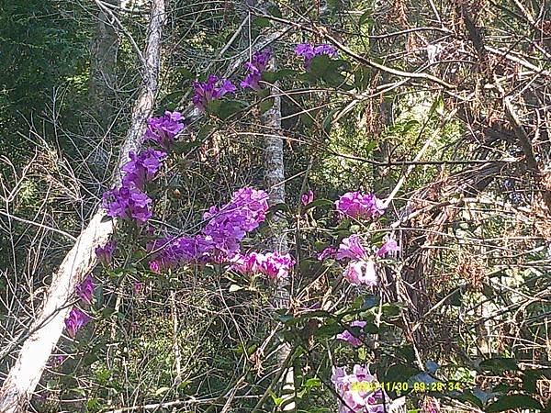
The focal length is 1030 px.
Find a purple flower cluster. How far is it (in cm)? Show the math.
Location: (215, 232)
Edge pixels: (152, 270), (267, 200)
Span in pixels = √((267 - 152)² + (270 - 200)²) = 135 px
Real span ≈ 31.1 cm
Depth = focal length · real span / span in pixels = 1030 · 31.1 / 135 = 237.3 cm
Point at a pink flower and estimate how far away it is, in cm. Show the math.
Location: (359, 206)
Edge pixels: (335, 204), (384, 207)
Span in pixels = √((384 - 335)² + (207 - 204)²) = 49 px
Real span ≈ 10.6 cm
Depth = focal length · real span / span in pixels = 1030 · 10.6 / 49 = 222.8 cm
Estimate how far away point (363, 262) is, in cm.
206.9
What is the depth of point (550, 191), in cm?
199.0
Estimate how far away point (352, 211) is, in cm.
223.5
